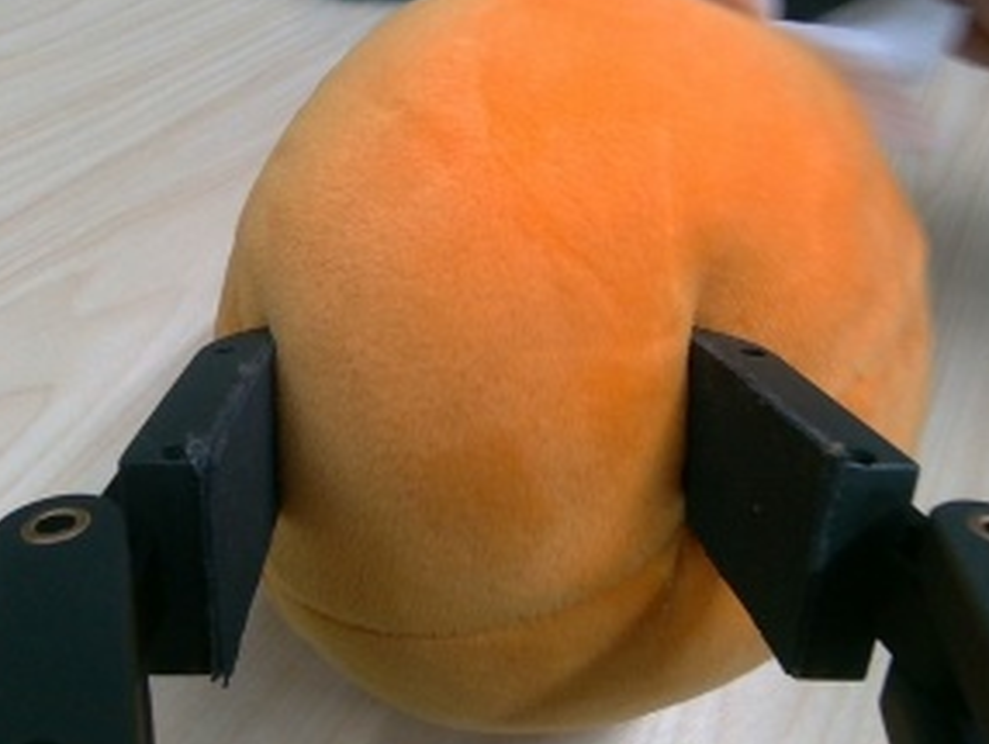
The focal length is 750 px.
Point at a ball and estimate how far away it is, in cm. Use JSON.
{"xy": [544, 347], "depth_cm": 8.1}
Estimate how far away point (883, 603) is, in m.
0.067
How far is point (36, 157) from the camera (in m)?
0.223
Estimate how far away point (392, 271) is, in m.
0.081
